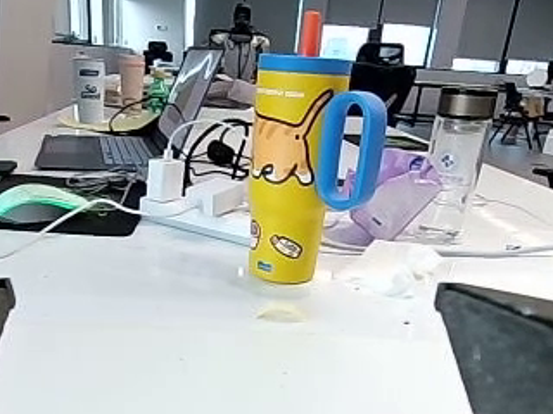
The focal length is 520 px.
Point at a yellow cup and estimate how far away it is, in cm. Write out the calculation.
Location: (298, 85)
Edge pixels: (278, 281), (306, 57)
Span in pixels = sqrt((306 - 278)^2 + (281 - 57)^2) = 226 px
Physical span: about 20.2 cm
Depth = focal length * physical span / span in pixels = 520 * 20.2 / 226 = 46.5 cm
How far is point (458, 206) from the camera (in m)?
0.645
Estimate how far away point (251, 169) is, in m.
0.488
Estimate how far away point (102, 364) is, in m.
0.352
